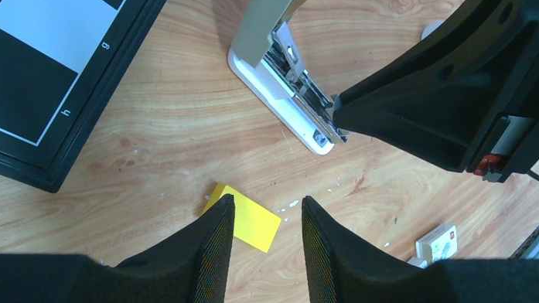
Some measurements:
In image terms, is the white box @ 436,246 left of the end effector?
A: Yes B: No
B

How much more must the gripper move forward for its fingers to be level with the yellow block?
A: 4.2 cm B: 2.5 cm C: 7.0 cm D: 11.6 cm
B

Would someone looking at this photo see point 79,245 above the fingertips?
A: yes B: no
B

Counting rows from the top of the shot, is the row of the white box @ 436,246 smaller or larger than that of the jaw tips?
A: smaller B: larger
B

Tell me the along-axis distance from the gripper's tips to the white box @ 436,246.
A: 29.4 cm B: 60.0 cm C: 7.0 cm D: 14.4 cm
C

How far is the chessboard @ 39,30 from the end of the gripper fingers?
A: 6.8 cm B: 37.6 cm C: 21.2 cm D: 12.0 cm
D

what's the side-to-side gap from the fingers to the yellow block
Left: 0.7 cm.

